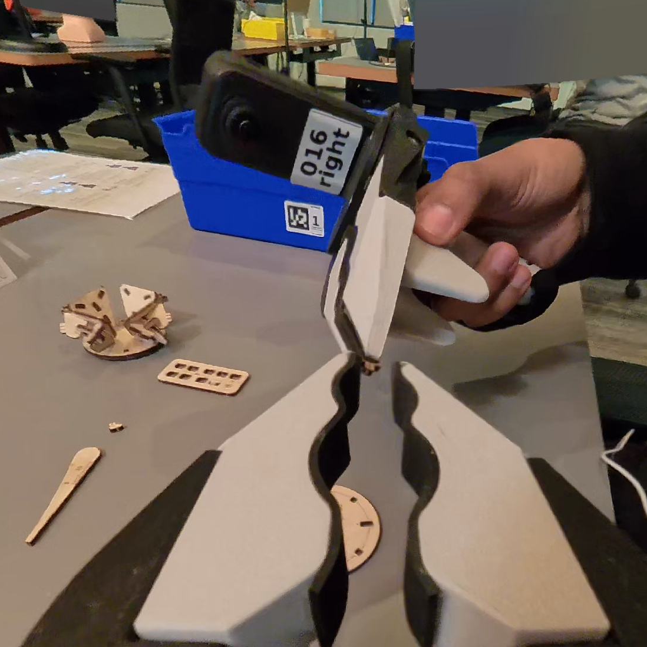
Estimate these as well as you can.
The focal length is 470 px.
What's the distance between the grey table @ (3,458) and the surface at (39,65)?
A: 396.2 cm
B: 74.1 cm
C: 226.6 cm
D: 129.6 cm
C

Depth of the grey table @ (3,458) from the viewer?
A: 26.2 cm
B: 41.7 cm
A

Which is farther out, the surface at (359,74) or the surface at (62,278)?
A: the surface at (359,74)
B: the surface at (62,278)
A

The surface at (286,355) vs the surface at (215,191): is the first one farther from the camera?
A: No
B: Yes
A

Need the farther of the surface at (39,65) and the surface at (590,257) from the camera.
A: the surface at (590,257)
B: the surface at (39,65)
B

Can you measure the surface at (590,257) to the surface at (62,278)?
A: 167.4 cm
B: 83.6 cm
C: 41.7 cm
C

